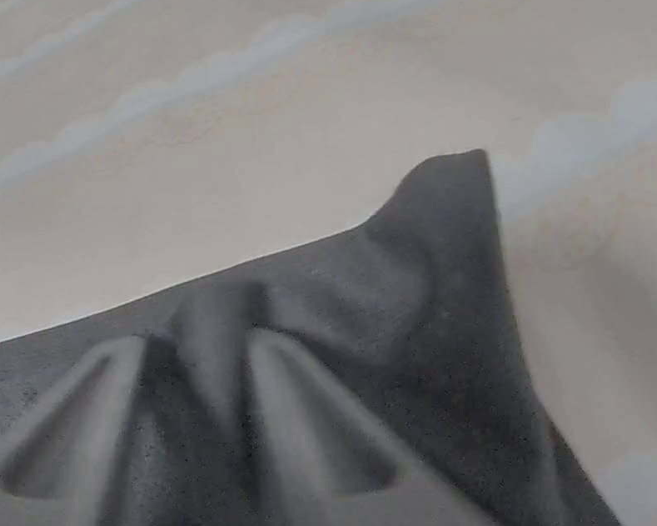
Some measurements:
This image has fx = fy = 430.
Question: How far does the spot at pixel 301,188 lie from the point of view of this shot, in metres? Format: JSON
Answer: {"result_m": 0.119}

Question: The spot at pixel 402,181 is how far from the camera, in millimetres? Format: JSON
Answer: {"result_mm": 110}

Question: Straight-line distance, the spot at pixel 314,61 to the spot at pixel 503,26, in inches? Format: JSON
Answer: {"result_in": 2.5}

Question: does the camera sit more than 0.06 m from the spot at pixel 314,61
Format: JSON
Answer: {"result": true}

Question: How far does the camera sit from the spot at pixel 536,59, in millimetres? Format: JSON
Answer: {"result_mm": 120}

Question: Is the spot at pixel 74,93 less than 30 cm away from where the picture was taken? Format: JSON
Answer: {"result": true}

